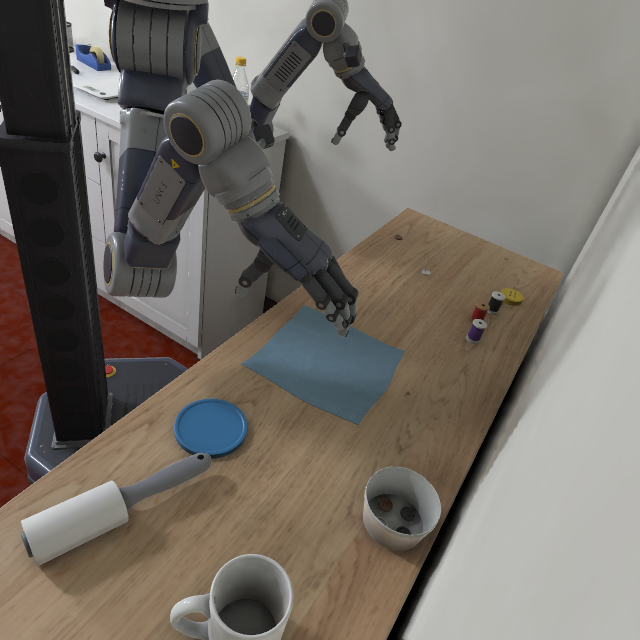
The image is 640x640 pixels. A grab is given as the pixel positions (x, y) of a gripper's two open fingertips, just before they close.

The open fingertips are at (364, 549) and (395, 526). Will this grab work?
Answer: Yes

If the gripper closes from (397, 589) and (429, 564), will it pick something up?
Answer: No

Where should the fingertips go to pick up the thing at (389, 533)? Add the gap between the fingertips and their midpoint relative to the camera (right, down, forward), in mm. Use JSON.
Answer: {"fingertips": [[357, 511], [418, 556]], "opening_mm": 90, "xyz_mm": [84, 268, 664]}

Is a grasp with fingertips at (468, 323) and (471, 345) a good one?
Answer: Yes

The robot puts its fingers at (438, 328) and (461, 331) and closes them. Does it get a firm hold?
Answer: No

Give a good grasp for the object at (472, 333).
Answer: [[463, 333], [486, 336]]

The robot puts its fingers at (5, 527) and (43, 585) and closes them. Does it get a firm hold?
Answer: No

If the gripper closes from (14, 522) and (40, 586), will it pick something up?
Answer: No

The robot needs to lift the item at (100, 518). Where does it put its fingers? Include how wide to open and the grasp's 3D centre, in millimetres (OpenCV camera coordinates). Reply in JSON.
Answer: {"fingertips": [[62, 499], [87, 558]], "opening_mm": 84, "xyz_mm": [-279, 236, 601]}

